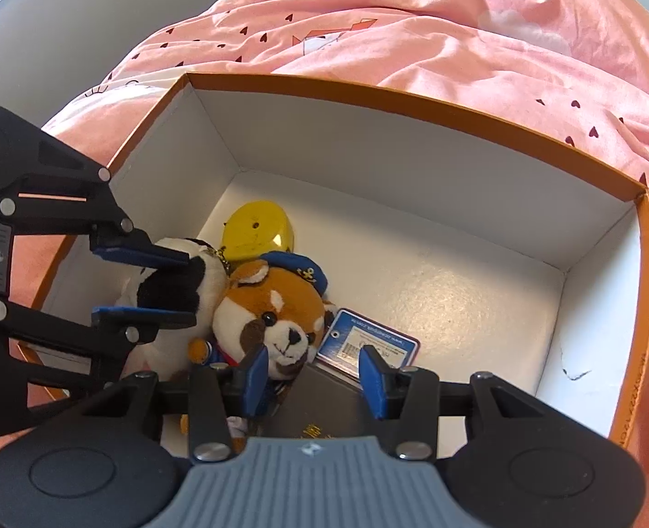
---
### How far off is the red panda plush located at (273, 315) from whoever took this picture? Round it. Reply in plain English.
The depth is 0.18 m.

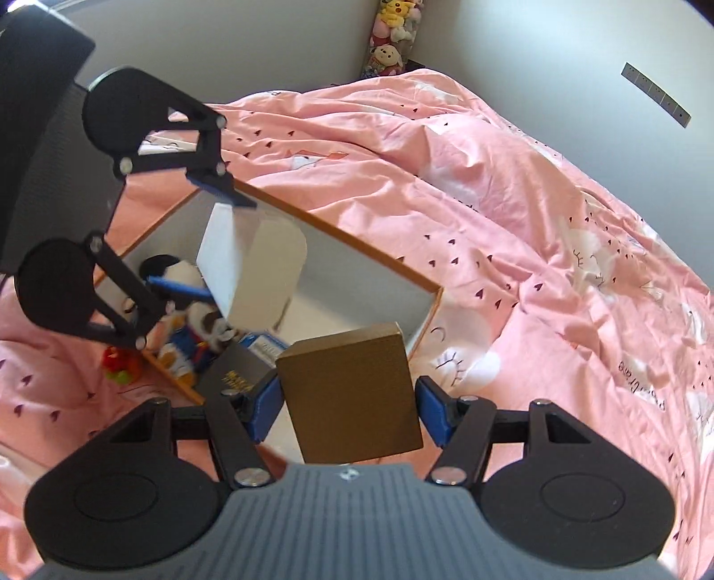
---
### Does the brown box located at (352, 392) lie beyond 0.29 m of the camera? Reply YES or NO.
NO

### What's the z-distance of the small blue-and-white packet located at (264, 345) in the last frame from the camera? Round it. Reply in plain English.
It's roughly 0.36 m from the lens.

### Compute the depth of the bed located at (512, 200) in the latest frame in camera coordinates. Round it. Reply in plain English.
Estimated at 0.53 m.

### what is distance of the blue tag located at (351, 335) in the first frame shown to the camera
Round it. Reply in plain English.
I'd estimate 0.22 m.

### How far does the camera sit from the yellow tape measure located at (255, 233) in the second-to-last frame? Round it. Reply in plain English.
Roughly 0.24 m from the viewpoint.

